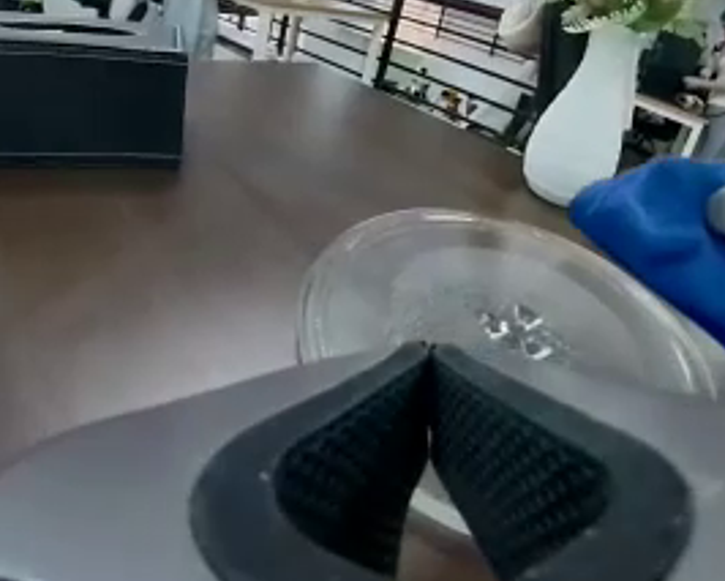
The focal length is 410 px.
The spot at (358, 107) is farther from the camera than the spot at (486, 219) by 200 millimetres.
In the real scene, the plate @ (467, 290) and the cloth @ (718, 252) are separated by 151 millimetres, point to point.
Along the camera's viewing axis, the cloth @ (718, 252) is 155 millimetres out.
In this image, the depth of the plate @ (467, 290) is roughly 271 millimetres.
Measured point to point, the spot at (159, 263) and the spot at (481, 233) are 233 millimetres apart.
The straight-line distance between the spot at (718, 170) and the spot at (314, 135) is 382 millimetres.
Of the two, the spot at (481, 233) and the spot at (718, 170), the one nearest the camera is the spot at (718, 170).
